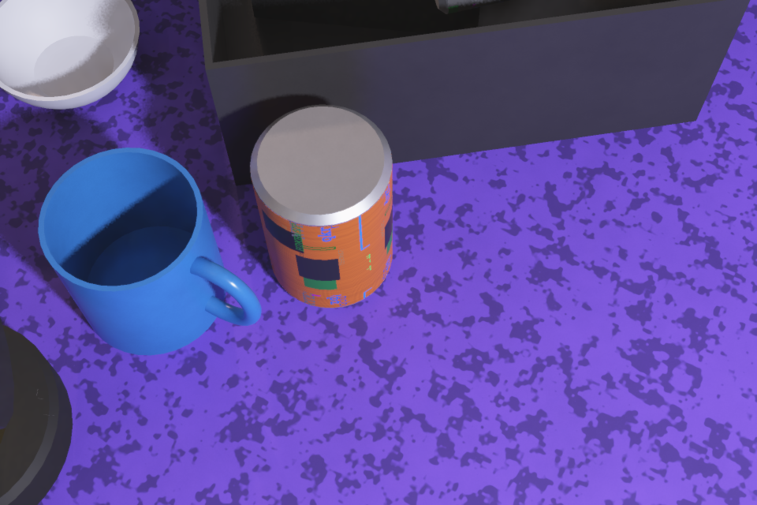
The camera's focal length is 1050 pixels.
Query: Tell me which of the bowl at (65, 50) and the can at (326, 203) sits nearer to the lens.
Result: can
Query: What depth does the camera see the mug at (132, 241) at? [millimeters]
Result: 642
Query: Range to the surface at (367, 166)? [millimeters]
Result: 540
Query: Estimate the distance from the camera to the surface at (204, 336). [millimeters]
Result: 617
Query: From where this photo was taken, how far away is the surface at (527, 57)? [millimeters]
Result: 592
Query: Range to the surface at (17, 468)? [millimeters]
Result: 547
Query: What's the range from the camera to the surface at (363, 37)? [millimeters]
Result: 712
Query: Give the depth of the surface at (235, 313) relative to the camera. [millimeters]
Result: 591
